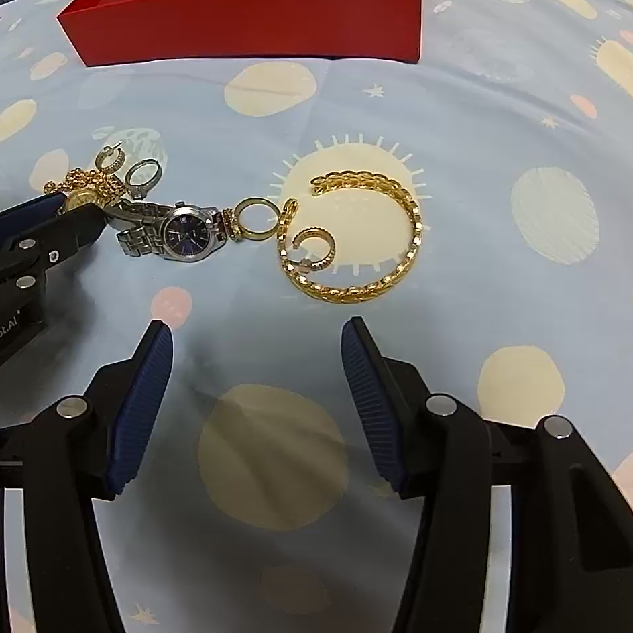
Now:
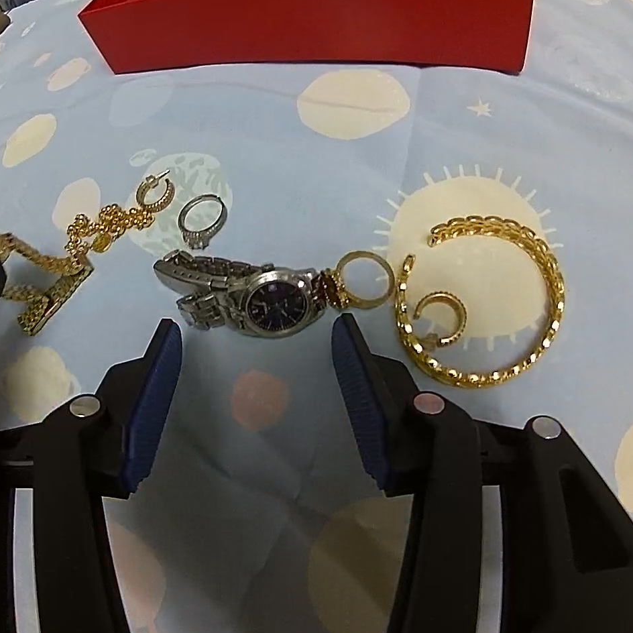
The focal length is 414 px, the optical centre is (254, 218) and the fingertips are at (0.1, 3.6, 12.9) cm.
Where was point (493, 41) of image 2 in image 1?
[393, 36]
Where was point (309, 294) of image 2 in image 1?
[212, 227]
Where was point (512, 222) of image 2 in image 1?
[381, 176]
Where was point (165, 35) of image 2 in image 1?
[127, 34]
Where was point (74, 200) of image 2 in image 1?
[47, 167]
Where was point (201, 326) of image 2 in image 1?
[134, 254]
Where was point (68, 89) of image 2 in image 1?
[47, 78]
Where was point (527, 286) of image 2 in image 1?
[393, 227]
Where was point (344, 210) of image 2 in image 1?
[249, 169]
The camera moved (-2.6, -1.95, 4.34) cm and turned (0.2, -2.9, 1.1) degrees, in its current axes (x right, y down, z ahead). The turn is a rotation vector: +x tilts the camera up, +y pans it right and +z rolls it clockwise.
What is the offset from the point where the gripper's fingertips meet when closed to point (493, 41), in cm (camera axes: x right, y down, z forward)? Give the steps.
Same point in image 1: (393, 36)
Lens distortion: too large to triangulate
Depth ≈ 14.7 cm
Right of the camera ≈ 10.5 cm
Down from the camera ≈ -7.8 cm
From the fingertips = (right, down, depth) − fingertips = (10.5, -7.8, 14.7) − (0.1, 3.6, 12.9) = (10.4, -11.4, 1.8) cm
Between the fingers? no
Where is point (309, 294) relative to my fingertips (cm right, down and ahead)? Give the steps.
Same point in image 1: (212, 227)
Lens distortion: small
With the camera's turn undone = (212, 227) rotated by (-0.2, 2.9, -1.1) degrees = (233, 229)
Parallax in x = 233 − 309 = -76 px
Pixels from centre = 233 − 254 = -21 px
Depth = (focal length × move right − pixels from centre × move ahead) ÷ parallax = (414 × (-2.6) − (-21) × 4.34) ÷ (-76) = (-1076.4 − (-91.14)) ÷ (-76) = -985.26 ÷ (-76) = 13.0 cm
Right of the camera = (x − centre x) × depth ÷ focal length = (309 − 254) × 13.0 ÷ 414 = 1.7 cm
Down from the camera = (y − centre y) × depth ÷ focal length = (294 − 218) × 13.0 ÷ 414 = 2.4 cm
From the fingertips = (right, down, depth) − fingertips = (1.7, 2.4, 13.0) − (0.1, 3.6, 12.9) = (1.6, -1.2, 0.1) cm
Between the fingers? maybe
